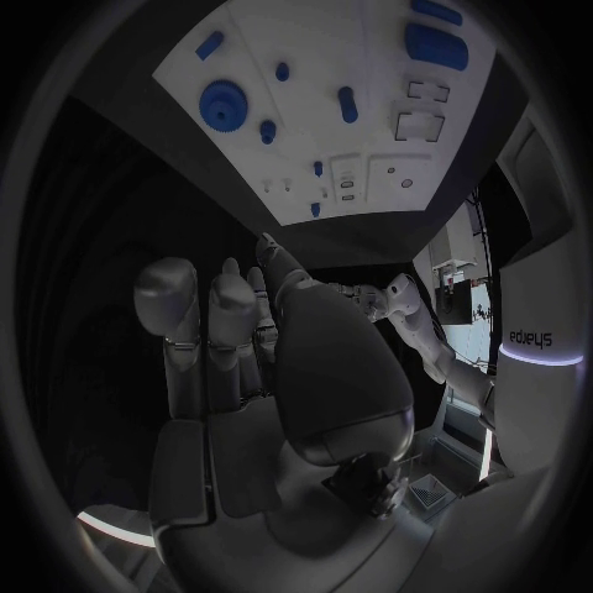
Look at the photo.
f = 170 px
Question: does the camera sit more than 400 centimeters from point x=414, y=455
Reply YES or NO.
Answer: NO.

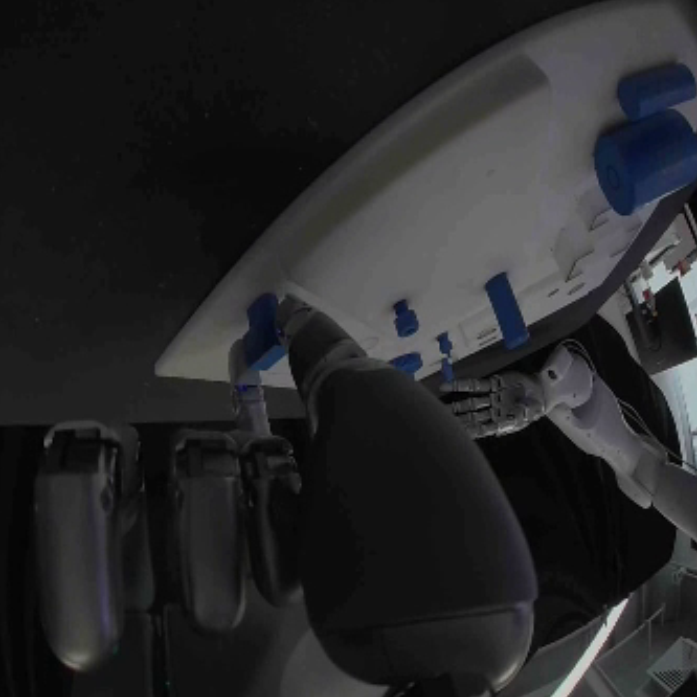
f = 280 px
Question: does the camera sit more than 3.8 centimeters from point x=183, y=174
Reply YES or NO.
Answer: YES.

